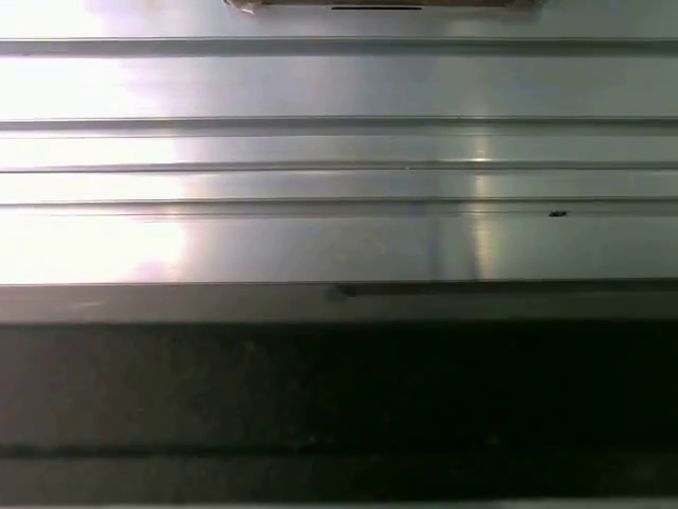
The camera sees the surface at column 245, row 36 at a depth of 20.2 cm.
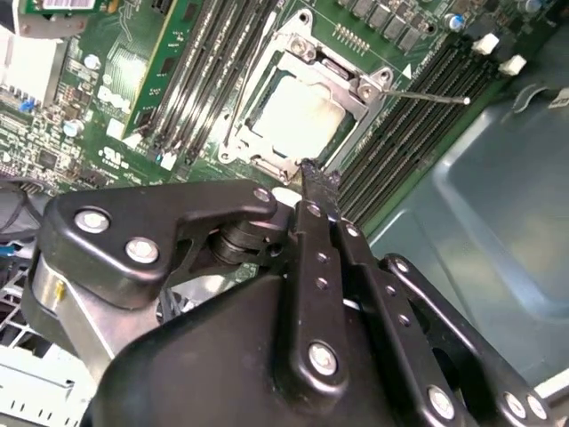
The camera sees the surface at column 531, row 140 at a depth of 17.4 cm.
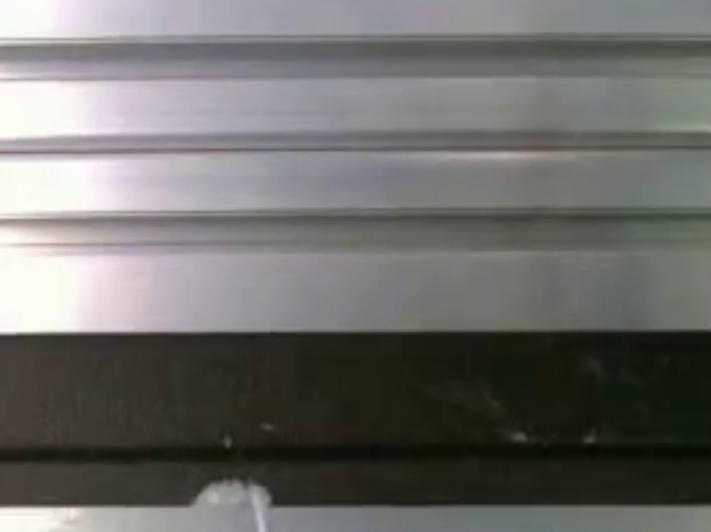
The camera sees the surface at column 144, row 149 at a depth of 25.7 cm.
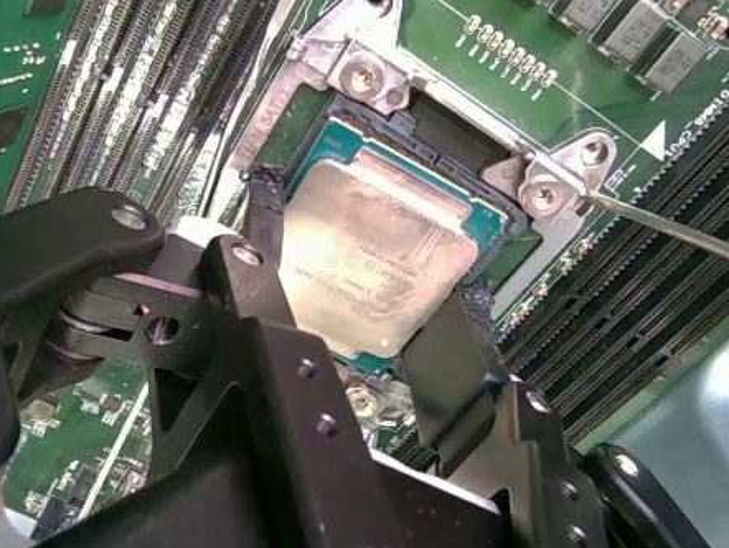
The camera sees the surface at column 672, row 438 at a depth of 17.1 cm.
